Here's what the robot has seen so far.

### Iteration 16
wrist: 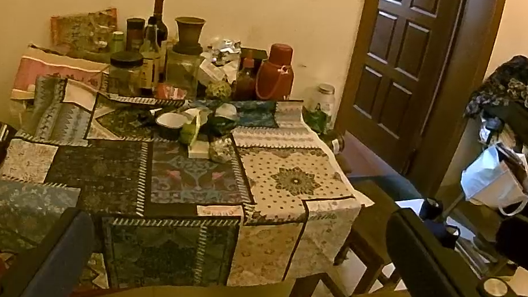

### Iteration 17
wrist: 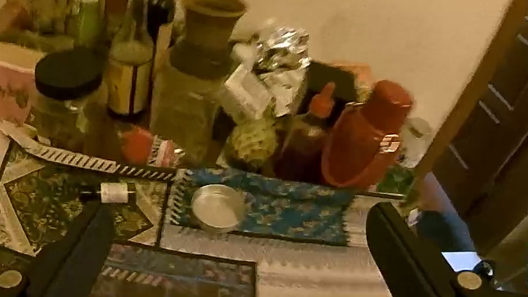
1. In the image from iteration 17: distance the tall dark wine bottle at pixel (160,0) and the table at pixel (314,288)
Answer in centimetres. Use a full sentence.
The distance separating the tall dark wine bottle at pixel (160,0) and the table at pixel (314,288) is roughly 45.0 centimetres.
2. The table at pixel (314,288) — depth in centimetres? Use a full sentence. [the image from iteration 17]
The estimated depth of the table at pixel (314,288) from the camera is 39.0 centimetres.
